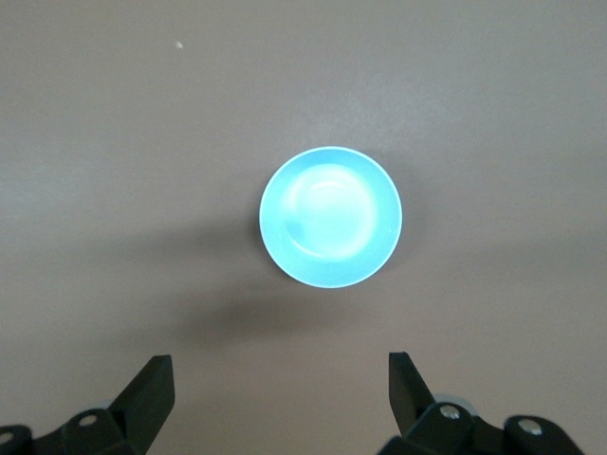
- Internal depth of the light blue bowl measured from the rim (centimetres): 1.5
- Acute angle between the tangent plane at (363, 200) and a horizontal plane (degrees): 8
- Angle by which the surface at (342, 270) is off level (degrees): 37
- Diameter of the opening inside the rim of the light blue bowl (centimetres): 12.0
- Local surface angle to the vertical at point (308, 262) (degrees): 62
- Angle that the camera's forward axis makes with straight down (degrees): 9
